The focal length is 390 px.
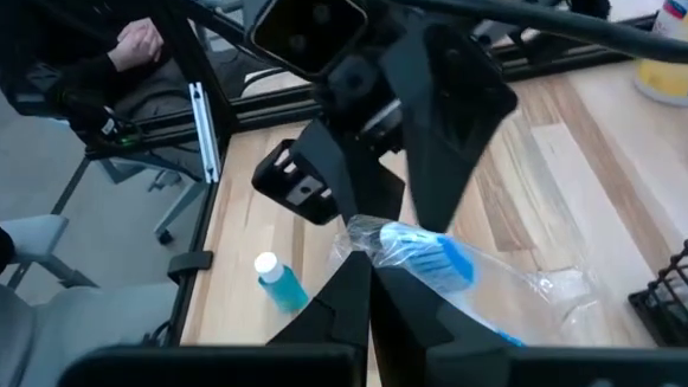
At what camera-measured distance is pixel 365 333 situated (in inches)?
2.44

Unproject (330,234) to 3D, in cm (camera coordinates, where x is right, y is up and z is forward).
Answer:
(-1.7, -5.2, 48.1)

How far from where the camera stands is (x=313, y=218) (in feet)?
0.819

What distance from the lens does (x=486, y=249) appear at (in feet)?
1.400

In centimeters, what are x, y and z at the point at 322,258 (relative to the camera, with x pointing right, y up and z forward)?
(-2.6, -7.9, 46.2)

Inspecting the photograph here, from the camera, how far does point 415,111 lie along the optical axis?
5.83 inches

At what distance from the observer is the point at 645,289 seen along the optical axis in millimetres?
365

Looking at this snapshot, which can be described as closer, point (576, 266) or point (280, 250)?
point (576, 266)

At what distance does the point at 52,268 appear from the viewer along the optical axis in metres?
0.803

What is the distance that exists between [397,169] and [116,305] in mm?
607

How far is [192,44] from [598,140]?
0.556 metres

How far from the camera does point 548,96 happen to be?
1.832ft

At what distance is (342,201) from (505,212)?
0.343m

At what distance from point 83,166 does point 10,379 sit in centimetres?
182.7

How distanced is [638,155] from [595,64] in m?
0.185

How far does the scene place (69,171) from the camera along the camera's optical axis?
2119mm

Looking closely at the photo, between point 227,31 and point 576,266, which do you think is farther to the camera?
point 227,31

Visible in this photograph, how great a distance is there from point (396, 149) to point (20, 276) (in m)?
2.105

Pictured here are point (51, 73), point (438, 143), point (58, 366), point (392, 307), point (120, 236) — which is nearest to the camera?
point (392, 307)

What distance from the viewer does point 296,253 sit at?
0.473 metres

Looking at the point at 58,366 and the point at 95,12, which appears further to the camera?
the point at 95,12

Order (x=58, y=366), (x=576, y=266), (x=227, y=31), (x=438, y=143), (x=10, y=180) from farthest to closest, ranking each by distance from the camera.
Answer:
1. (x=10, y=180)
2. (x=58, y=366)
3. (x=227, y=31)
4. (x=576, y=266)
5. (x=438, y=143)

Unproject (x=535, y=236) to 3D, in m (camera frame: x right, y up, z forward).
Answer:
(0.209, -0.047, 0.424)
